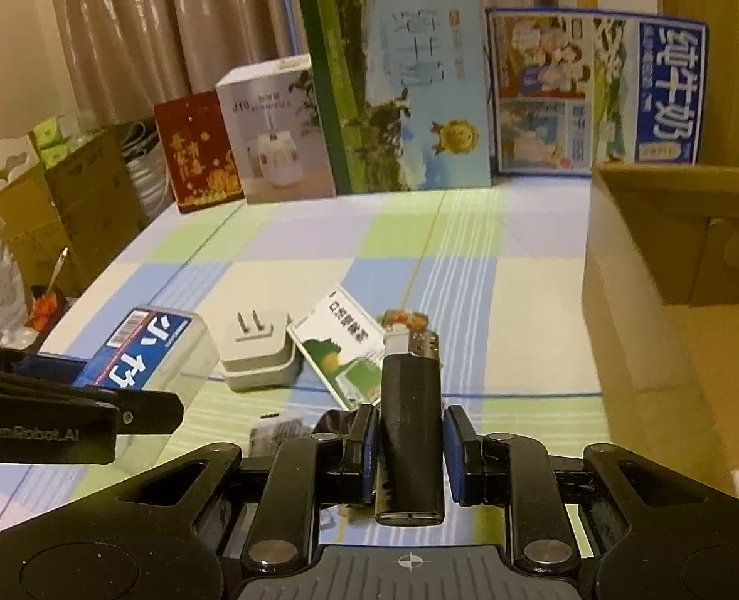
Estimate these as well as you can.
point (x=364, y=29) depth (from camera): 46.0 cm.
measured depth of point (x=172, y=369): 21.6 cm.
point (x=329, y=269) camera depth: 47.1 cm.
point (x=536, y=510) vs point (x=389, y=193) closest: Point (x=536, y=510).
